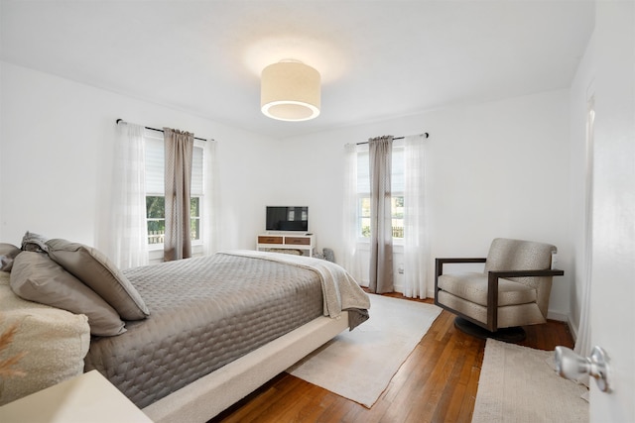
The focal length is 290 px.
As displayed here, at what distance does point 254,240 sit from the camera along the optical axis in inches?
202

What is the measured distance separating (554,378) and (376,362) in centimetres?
124

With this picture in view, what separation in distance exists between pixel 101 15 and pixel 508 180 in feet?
13.8

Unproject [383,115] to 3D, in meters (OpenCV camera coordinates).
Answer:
(0.94, -1.37, 4.14)

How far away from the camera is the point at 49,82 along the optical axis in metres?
2.89

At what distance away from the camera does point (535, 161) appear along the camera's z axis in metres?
3.34

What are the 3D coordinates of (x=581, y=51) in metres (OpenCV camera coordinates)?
(2.19, -1.33, 2.40)

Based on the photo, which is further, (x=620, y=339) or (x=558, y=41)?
(x=558, y=41)

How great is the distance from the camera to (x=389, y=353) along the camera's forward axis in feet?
8.02

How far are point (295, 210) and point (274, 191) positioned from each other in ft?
2.37

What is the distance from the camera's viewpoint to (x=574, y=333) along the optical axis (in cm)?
275

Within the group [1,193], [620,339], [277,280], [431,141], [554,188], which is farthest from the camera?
[431,141]

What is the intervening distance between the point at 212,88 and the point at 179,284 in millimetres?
2222

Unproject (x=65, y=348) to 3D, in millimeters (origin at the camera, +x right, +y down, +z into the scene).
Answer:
(-856, 466, 986)

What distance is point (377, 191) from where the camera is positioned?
426 centimetres

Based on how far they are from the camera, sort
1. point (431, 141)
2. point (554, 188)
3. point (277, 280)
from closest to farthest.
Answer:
point (277, 280)
point (554, 188)
point (431, 141)

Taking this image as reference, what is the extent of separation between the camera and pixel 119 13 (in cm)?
200

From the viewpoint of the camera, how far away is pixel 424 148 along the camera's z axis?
3977 mm

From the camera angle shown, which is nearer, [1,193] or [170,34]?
[170,34]

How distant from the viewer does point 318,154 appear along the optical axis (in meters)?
5.00

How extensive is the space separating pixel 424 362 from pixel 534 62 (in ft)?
9.19

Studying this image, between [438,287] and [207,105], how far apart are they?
3564mm

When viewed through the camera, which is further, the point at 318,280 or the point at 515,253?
the point at 515,253
